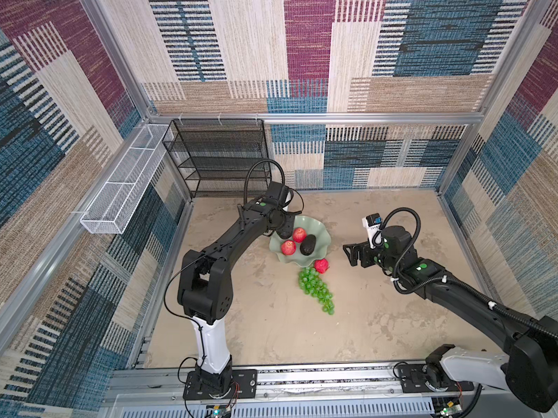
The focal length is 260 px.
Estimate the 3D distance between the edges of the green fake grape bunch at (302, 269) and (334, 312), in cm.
17.6
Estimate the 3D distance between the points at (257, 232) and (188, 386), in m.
0.496
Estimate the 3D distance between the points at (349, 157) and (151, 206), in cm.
81.0
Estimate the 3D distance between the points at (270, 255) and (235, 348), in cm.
33.7
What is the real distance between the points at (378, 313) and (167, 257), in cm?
84.8
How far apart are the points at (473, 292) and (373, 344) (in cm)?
40.7
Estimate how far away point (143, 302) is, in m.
0.924
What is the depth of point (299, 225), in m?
1.063
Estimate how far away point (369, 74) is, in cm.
86.7
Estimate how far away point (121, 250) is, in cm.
82.2
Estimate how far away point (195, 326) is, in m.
0.553
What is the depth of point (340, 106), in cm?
95.6
